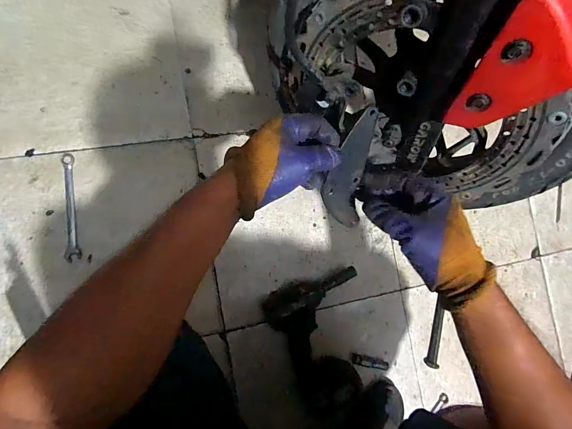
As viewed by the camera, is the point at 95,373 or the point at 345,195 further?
the point at 345,195

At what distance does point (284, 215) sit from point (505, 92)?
18.66 inches

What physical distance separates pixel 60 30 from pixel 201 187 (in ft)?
1.899

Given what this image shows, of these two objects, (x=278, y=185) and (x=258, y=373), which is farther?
(x=258, y=373)

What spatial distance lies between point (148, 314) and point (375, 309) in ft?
1.853

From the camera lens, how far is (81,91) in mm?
615

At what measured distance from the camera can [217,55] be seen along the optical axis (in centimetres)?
67.8

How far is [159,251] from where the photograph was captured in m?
0.275

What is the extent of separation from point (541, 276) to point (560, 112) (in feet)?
2.270

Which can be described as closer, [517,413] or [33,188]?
[517,413]

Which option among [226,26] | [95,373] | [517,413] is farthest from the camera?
[226,26]

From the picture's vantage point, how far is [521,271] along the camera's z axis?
0.805 metres

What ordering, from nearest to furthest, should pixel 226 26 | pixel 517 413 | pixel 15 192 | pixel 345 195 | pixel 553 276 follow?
pixel 517 413
pixel 345 195
pixel 15 192
pixel 226 26
pixel 553 276

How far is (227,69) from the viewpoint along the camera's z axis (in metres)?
0.680

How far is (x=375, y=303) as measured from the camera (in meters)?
0.718

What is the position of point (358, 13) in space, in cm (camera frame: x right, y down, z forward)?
(7.5, -20.6, 32.7)

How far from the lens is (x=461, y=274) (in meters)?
0.300

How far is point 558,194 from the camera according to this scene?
2.746ft

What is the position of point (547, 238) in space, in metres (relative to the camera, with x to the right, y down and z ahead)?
(0.674, 0.062, 0.822)

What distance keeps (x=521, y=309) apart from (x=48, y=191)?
42.91 inches

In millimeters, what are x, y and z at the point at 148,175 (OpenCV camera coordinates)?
(-274, -78, 637)

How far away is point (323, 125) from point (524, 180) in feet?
0.874

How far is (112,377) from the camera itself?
0.243m
